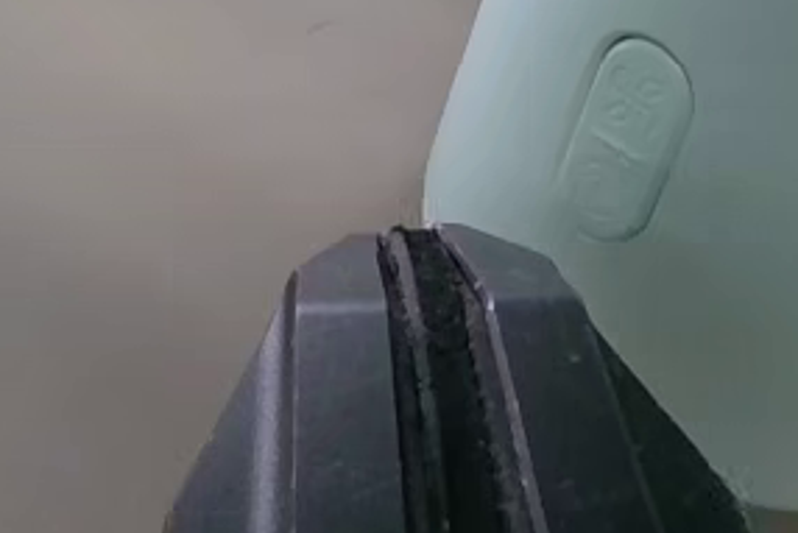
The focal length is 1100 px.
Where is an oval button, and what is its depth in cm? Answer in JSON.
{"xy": [626, 135], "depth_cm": 10.6}
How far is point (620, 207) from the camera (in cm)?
10.9
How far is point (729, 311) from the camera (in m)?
0.108
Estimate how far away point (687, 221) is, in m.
0.106
